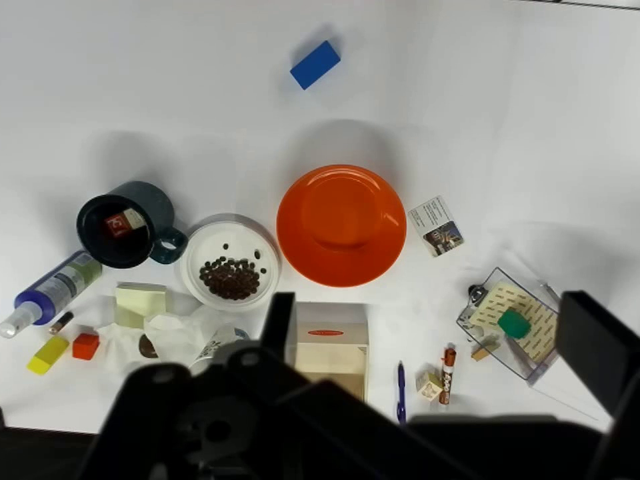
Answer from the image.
less depth (the purple pen vs the blue block)	the blue block
the orange bowl @ (342, 225) / the dark mug @ (149, 201) distance	0.266 m
real distance the wooden box @ (332, 333) to the small patterned cube @ (429, 384)	0.189 m
